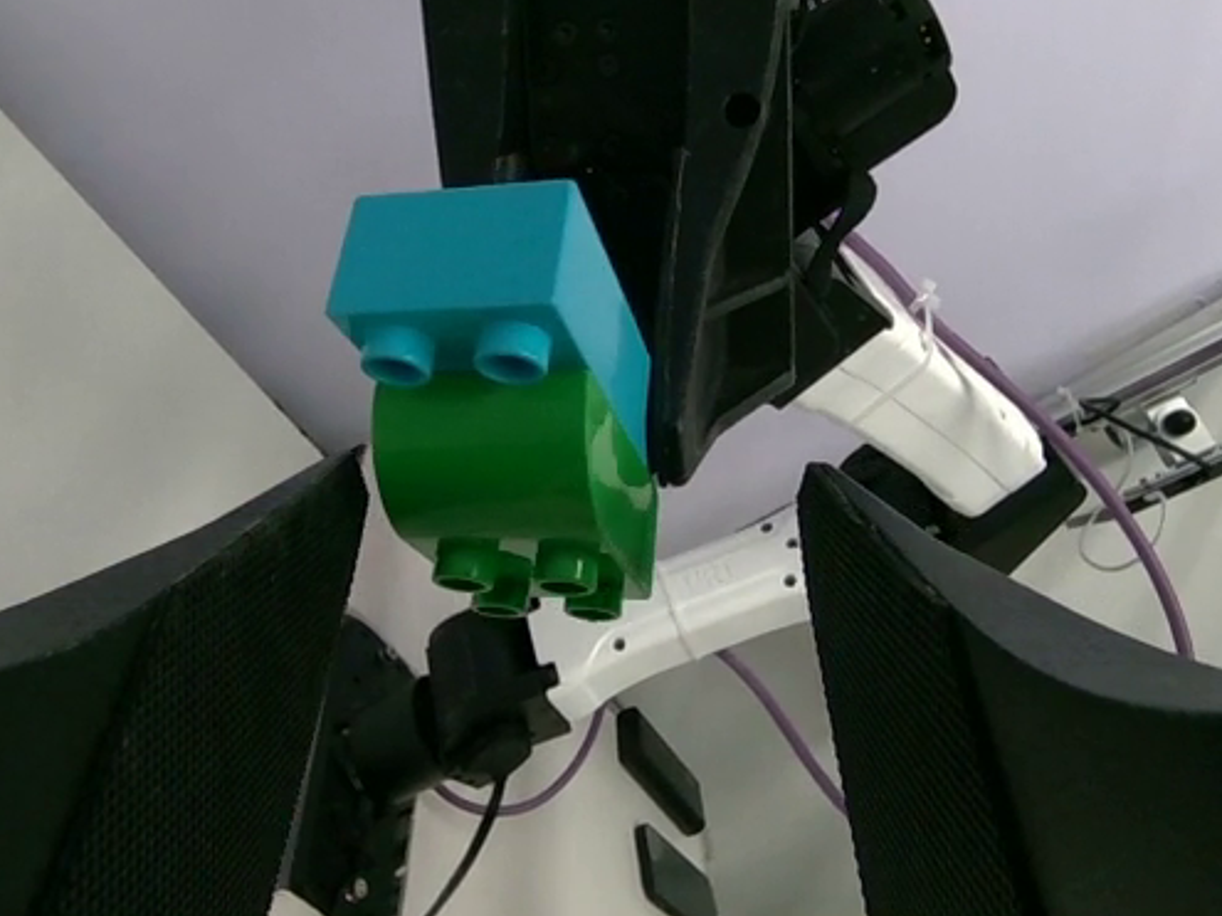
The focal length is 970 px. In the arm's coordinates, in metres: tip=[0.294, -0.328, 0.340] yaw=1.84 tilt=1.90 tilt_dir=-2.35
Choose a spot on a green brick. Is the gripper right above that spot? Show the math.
Green brick: pixel (514, 480)
Going straight down, the gripper lands at: (575, 476)
Error right in the image ≈ -0.010 m
Error up in the image ≈ -0.022 m
Image right, in the arm's axes = (cos(yaw), sin(yaw)) = (cos(1.84), sin(1.84)) = (-0.266, 0.964)
Image up, in the arm's axes = (-sin(yaw), cos(yaw)) = (-0.964, -0.266)
Move = error right × image right + error up × image up = -0.010 × (-0.266, 0.964) + (-0.022) × (-0.964, -0.266) = (0.024, -0.004) m
Goal = tip + move = (0.294, -0.328) + (0.024, -0.004) = (0.318, -0.332) m
Distance to move = √(0.024² + (-0.004)²) = 0.024 m
Lined up (within 0.02 m)? 0.024 ≥ 0.02, so no
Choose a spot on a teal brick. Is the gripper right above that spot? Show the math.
Teal brick: pixel (482, 297)
Going straight down, the gripper lands at: (575, 476)
Error right in the image ≈ -0.033 m
Error up in the image ≈ -0.024 m (measured parallel to the ground, though from here the point appears above the landing spot)
Image right, in the arm's axes = (cos(yaw), sin(yaw)) = (cos(1.84), sin(1.84)) = (-0.266, 0.964)
Image up, in the arm's axes = (-sin(yaw), cos(yaw)) = (-0.964, -0.266)
Move = error right × image right + error up × image up = -0.033 × (-0.266, 0.964) + (-0.024) × (-0.964, -0.266) = (0.032, -0.025) m
Goal = tip + move = (0.294, -0.328) + (0.032, -0.025) = (0.326, -0.353) m
Distance to move = √(0.032² + (-0.025)²) = 0.041 m
Lined up (within 0.02 m)? 0.041 ≥ 0.02, so no
